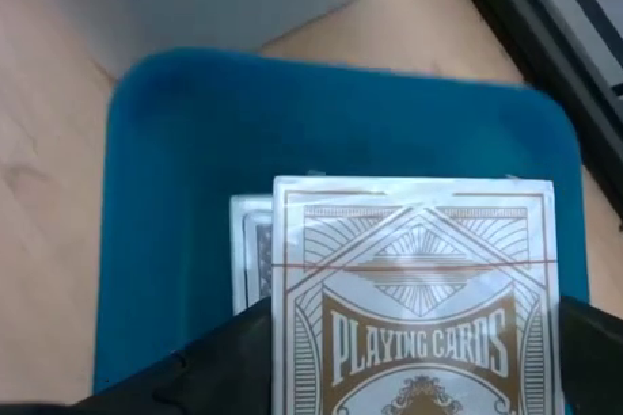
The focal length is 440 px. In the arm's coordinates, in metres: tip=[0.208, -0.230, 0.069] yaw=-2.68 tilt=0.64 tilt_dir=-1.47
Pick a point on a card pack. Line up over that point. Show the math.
Card pack: at (413, 332)
Spot straight below the gripper: (413, 313)
Gap right in the image ≈ -0.005 m
Gap up in the image ≈ -0.005 m
Image right, in the arm's axes = (cos(yaw), sin(yaw)) = (cos(-2.68), sin(-2.68)) = (-0.895, -0.445)
Image up, in the arm's axes = (-sin(yaw), cos(yaw)) = (0.445, -0.895)
Move = gap right × image right + gap up × image up = -0.005 × (-0.895, -0.445) + (-0.005) × (0.445, -0.895) = (0.002, 0.007) m
New position = tip + move = (0.208, -0.230) + (0.002, 0.007) = (0.210, -0.223) m
Length of the move = √(0.002² + 0.007²) = 0.007 m
Lined up to begin with (within 0.02 m)? 0.007 < 0.02, so yes
